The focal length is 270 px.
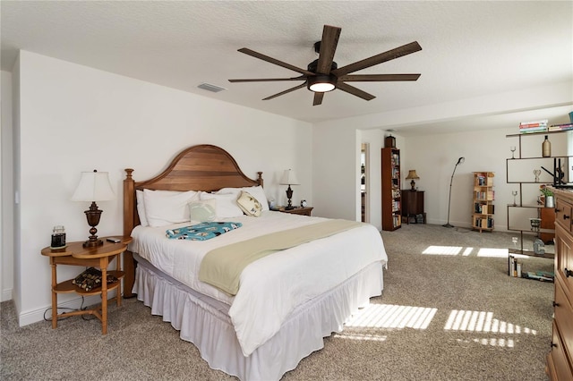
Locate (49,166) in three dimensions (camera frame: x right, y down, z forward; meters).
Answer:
(-2.21, -0.22, 2.50)

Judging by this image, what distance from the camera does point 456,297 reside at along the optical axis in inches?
111

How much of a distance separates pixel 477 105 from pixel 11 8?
481 centimetres

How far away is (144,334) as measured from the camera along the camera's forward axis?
2.18m

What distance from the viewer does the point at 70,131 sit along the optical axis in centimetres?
261

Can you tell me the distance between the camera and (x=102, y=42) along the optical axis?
7.31 ft

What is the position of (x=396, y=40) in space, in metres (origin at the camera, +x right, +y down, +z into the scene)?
(0.90, -1.23, 2.21)

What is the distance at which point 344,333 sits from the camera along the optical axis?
2211mm

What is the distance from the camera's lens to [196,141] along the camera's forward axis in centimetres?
365

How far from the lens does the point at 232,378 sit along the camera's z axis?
170 centimetres

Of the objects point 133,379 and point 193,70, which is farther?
point 193,70

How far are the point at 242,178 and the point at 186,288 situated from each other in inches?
86.7

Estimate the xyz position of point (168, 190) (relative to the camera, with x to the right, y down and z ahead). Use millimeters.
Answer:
(-1417, 5, 3227)

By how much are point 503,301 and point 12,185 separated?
16.8 feet

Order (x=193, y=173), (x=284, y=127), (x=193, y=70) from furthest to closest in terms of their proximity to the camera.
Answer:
(x=284, y=127), (x=193, y=173), (x=193, y=70)

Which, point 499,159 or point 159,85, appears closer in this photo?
point 159,85

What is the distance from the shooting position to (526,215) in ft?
19.1

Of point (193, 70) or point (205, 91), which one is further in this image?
point (205, 91)

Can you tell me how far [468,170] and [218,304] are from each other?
6.88 metres

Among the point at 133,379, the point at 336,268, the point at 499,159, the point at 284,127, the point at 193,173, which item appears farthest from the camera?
the point at 499,159

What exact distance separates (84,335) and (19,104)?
6.87 ft

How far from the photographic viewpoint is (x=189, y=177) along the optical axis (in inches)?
136

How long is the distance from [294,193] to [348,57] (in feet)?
9.97
